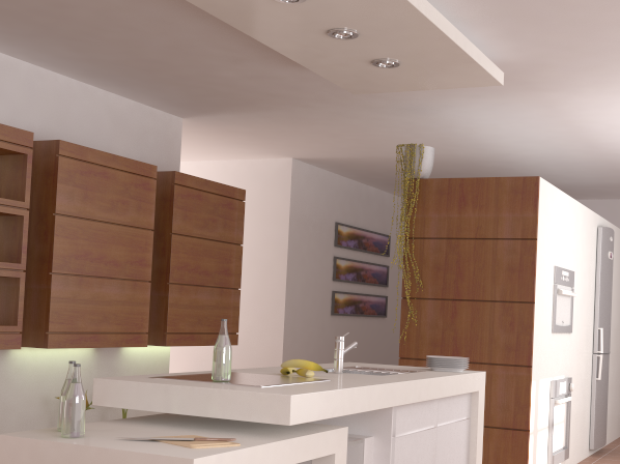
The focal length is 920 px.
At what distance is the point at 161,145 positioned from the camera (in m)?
6.86

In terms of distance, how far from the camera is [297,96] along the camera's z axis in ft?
20.2

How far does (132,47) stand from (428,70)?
5.46ft

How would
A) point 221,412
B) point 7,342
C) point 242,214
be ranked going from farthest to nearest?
point 242,214 → point 7,342 → point 221,412

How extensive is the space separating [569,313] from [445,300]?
46.7 inches

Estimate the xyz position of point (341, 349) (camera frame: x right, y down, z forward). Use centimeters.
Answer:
(15, 54, 422)

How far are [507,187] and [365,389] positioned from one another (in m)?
2.70

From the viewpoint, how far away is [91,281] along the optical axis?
5.65 m

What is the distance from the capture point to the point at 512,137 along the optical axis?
704 cm

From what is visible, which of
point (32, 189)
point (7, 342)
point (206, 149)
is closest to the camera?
point (7, 342)

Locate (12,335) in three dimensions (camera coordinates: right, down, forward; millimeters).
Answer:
(-1607, 564, 5094)

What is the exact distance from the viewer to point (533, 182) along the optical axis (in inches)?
226

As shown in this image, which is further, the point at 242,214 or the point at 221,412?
the point at 242,214

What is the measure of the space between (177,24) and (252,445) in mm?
2604

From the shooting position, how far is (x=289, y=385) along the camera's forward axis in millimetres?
3378

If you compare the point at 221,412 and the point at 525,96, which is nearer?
the point at 221,412

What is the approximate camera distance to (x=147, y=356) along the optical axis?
6.70 m

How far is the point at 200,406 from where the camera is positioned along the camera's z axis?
124 inches

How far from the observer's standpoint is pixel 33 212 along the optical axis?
5.47 metres

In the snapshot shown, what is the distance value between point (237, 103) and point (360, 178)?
334 cm

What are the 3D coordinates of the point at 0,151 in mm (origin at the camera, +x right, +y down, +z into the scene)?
(-1679, -432, 5174)

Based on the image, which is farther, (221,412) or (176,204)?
(176,204)

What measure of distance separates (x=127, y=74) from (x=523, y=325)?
115 inches
